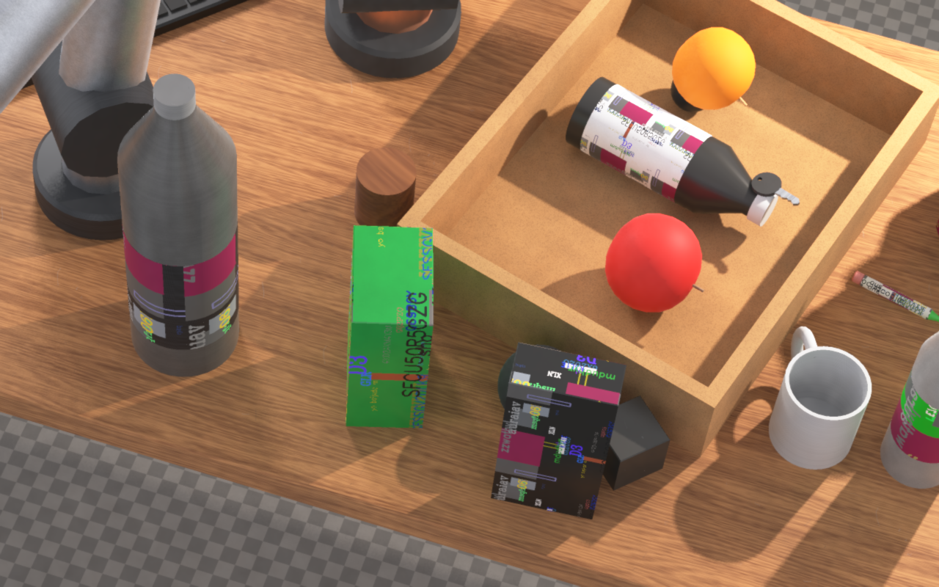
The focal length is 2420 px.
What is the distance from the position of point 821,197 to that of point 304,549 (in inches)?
41.00

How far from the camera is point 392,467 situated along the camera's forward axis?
6.319 ft

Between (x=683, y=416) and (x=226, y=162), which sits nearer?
(x=226, y=162)

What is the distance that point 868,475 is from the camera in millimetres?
1953

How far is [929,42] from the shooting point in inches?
136.47

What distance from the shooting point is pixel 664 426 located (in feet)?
6.399

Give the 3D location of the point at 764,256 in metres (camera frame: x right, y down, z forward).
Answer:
(0.251, -0.032, 2.067)

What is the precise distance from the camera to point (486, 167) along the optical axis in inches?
80.91

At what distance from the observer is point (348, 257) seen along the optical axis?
203.9 cm

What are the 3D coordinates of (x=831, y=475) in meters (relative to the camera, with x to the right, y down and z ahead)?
(0.291, 0.147, 1.950)

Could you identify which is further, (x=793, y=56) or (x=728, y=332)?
(x=793, y=56)

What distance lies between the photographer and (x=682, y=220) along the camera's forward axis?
208.2 cm

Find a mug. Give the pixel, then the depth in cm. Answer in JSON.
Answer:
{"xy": [819, 403], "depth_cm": 198.4}

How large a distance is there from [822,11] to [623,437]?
67.33 inches

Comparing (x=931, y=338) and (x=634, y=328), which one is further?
(x=634, y=328)

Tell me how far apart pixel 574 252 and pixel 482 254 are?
7.8 cm

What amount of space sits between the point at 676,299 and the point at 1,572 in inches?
47.23

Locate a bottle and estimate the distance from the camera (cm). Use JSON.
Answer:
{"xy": [180, 233], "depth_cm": 179.9}

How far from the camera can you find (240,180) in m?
2.077
